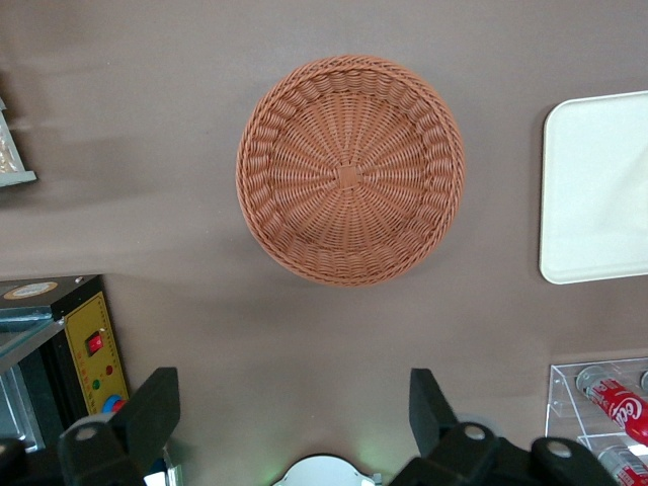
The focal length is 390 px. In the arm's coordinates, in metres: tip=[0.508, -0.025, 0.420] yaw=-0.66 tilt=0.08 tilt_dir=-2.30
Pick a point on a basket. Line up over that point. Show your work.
Basket: at (349, 169)
Spot straight below the gripper: (318, 215)
Error right in the image ~ 0.044 m
Error up in the image ~ 0.064 m
Image right, in the arm's axes = (cos(yaw), sin(yaw)) = (cos(-0.66), sin(-0.66)) = (0.790, -0.613)
Image up, in the arm's axes = (-sin(yaw), cos(yaw)) = (0.613, 0.790)
Move = error right * image right + error up * image up = 0.044 * (0.790, -0.613) + 0.064 * (0.613, 0.790) = (0.074, 0.024) m
New position = tip + move = (0.508, -0.025) + (0.074, 0.024) = (0.582, -0.001) m
Length of the move = sqrt(0.074**2 + 0.024**2) = 0.078 m
Lined up already (within 0.02 m)? 0.078 >= 0.02, so no
